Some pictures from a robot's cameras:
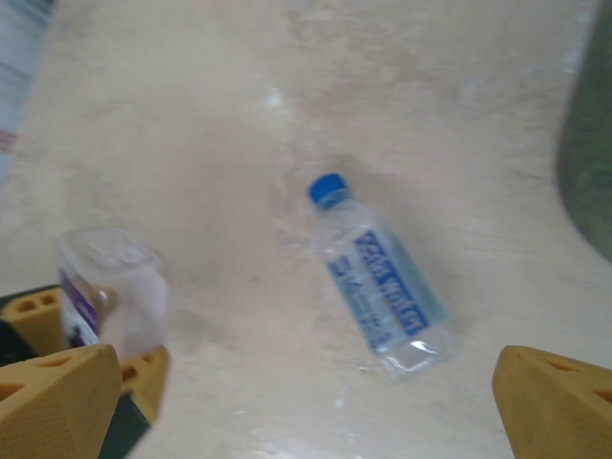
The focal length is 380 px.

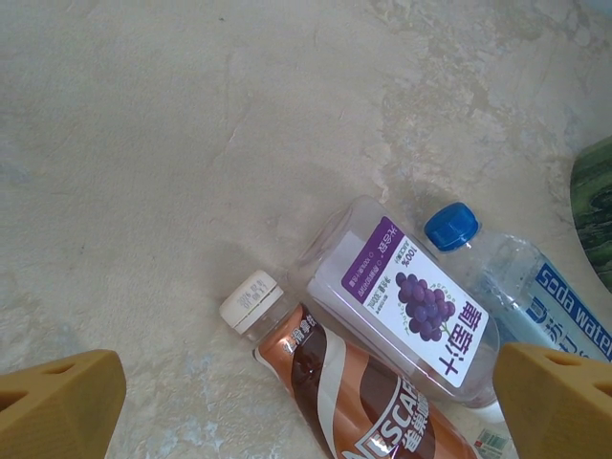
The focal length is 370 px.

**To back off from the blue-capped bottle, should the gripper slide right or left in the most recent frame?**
left

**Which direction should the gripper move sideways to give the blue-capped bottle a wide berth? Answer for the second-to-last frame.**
left

